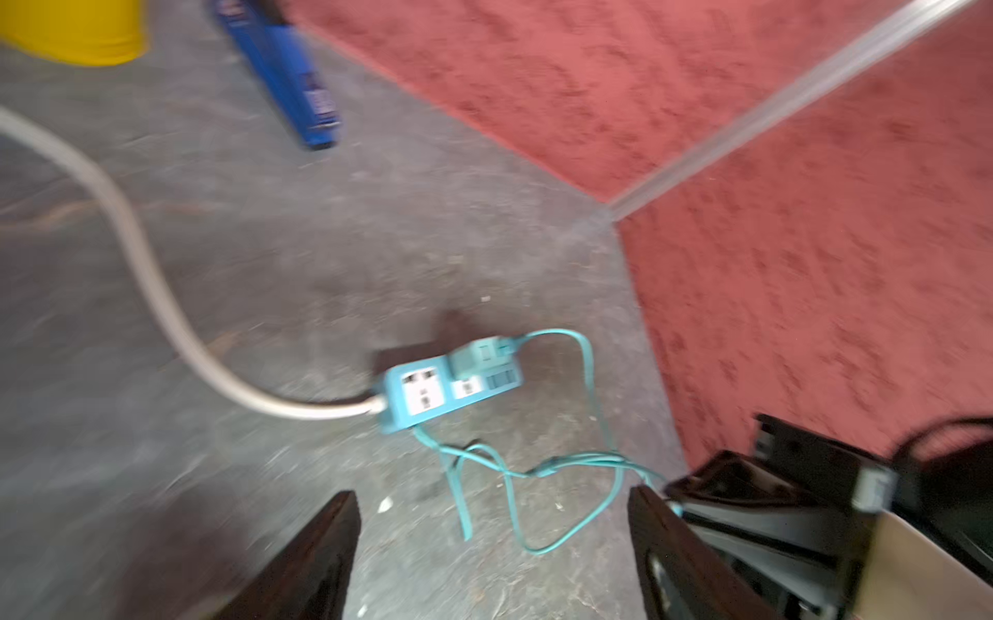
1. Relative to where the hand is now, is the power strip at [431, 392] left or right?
Left.
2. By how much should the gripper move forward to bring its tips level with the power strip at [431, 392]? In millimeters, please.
184 mm.
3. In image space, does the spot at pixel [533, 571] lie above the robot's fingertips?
No.
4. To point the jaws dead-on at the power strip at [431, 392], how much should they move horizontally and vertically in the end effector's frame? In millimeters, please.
55 mm to the left and 116 mm down.
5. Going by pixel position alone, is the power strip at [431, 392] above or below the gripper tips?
Above.
